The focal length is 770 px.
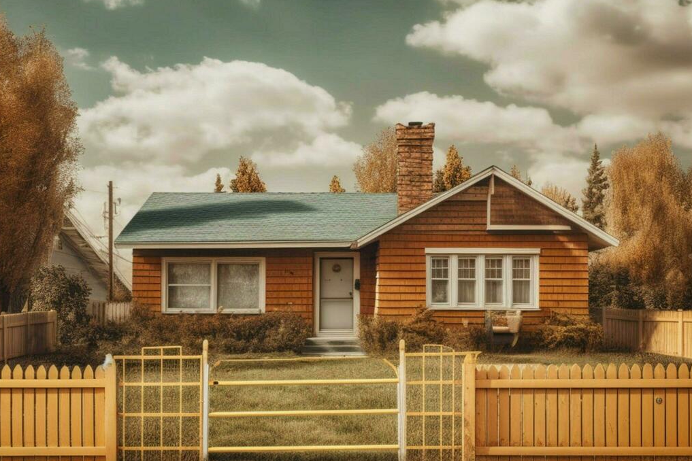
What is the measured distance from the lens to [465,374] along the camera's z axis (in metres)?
7.55

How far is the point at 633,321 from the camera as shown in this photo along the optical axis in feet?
72.4

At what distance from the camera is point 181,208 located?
79.4 ft

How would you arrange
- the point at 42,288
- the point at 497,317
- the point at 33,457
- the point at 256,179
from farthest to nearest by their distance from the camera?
the point at 256,179 > the point at 42,288 > the point at 497,317 > the point at 33,457

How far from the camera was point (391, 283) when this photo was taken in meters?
19.6

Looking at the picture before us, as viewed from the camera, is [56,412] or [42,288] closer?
[56,412]

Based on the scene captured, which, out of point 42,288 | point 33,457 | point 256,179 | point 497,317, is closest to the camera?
point 33,457

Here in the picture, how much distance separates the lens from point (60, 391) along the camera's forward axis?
24.0ft

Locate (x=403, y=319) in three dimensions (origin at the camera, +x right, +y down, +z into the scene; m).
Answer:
(1.45, 2.26, 19.27)

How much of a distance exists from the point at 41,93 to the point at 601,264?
2545 cm

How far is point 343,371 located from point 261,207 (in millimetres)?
9883

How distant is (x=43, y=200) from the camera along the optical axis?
20936 mm

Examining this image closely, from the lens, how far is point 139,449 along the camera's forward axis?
24.8 ft

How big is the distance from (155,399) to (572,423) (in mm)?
7234

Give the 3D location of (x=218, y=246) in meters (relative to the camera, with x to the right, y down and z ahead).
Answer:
(-3.51, 0.44, 20.94)

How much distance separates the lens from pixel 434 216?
1979cm

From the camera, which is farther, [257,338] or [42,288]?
[42,288]

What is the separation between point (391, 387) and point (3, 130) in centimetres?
1256

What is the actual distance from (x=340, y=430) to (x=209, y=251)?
1243 cm

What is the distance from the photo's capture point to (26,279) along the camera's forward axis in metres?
21.5

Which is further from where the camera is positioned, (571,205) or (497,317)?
(571,205)

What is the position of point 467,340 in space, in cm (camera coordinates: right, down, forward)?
(302, 275, 1910)

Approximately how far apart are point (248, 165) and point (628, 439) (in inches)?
1914
